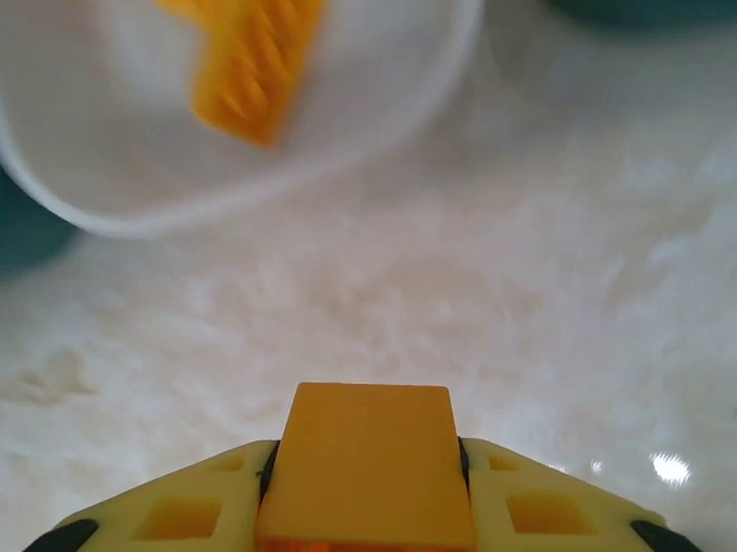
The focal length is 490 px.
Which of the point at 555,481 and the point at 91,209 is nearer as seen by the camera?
the point at 555,481

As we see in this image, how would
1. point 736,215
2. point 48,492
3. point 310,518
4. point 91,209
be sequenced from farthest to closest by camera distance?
point 48,492
point 736,215
point 91,209
point 310,518

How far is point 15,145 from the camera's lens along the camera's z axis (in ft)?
0.516

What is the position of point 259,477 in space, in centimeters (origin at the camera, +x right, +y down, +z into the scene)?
(-1.7, 3.1, 7.4)

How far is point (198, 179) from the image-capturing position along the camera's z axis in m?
0.215

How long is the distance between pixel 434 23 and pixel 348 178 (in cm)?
6.8

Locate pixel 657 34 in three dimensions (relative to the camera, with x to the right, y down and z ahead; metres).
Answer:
(0.106, -0.088, 0.178)

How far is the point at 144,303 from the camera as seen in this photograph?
0.751 ft

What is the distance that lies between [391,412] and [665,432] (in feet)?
0.514

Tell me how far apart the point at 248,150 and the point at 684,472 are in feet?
0.735

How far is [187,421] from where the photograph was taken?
0.232m

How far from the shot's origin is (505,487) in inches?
2.79

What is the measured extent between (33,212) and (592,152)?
0.220m

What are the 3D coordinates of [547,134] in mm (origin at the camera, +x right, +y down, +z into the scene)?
(69, -55, 189)

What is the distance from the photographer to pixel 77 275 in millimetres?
234

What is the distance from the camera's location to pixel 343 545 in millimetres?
70

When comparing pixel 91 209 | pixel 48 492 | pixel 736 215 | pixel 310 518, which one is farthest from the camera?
pixel 48 492

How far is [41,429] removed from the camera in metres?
0.249

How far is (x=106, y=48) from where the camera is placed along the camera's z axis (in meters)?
0.207

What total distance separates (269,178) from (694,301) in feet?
0.582

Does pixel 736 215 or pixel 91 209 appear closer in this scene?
pixel 91 209

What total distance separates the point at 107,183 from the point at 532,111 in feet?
0.539

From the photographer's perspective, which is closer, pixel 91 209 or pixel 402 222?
pixel 91 209
